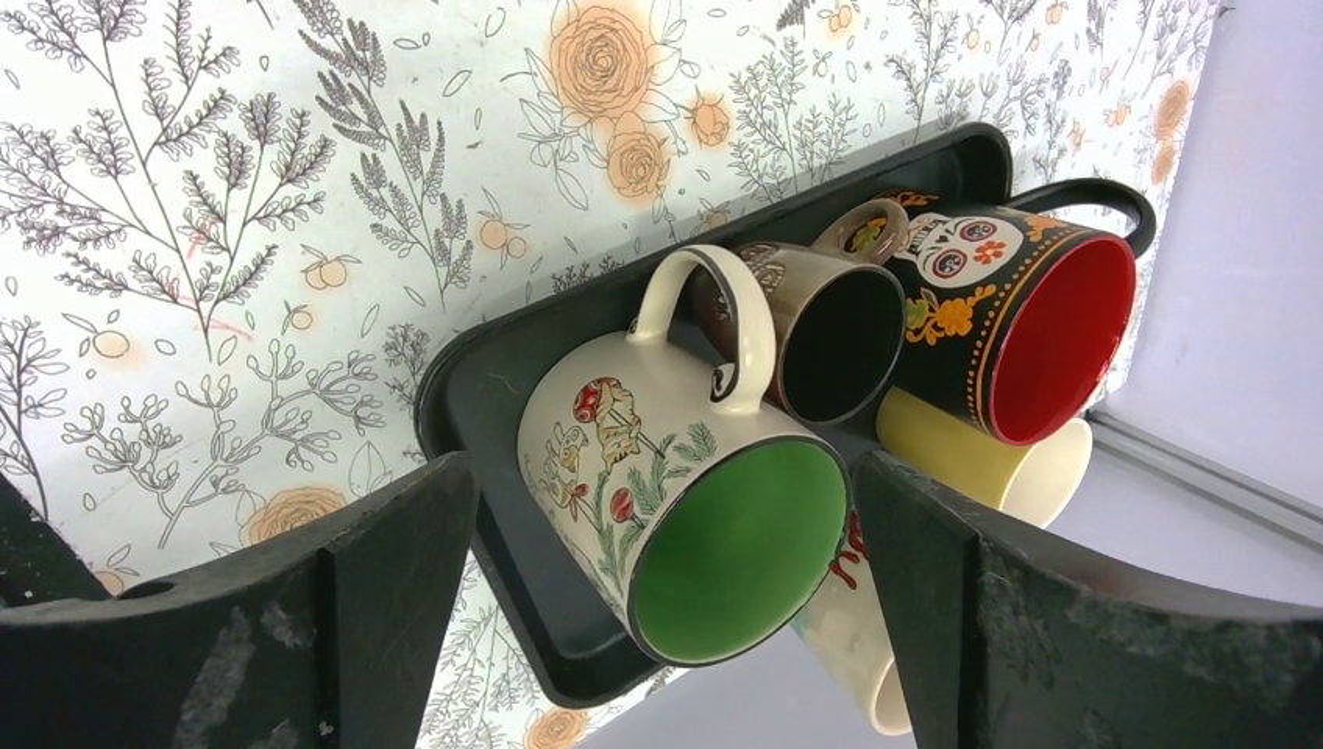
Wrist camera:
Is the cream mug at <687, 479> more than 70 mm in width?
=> yes
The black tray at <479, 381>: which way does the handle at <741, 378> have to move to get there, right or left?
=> left
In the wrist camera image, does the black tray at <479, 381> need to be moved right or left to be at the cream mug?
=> right
